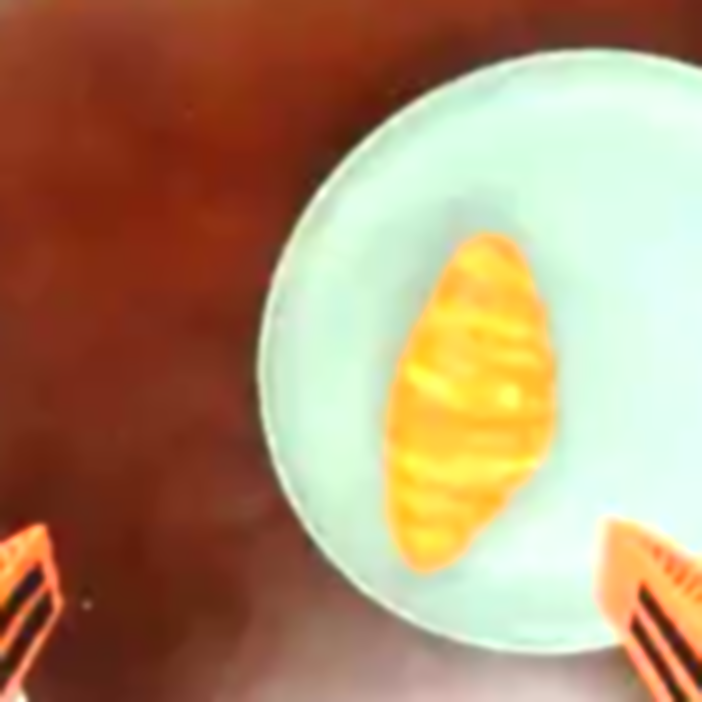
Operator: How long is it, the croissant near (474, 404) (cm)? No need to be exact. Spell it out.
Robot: Thirteen centimetres
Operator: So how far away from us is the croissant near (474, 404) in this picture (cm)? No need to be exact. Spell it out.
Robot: Twenty-seven centimetres
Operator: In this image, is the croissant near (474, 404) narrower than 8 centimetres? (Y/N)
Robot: Y
